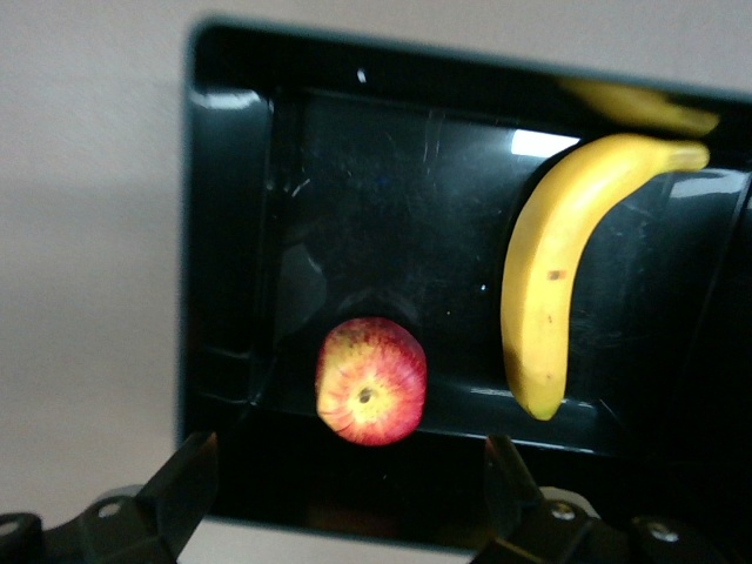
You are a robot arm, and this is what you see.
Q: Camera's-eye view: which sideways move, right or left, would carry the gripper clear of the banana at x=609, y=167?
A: left
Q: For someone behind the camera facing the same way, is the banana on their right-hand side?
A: yes
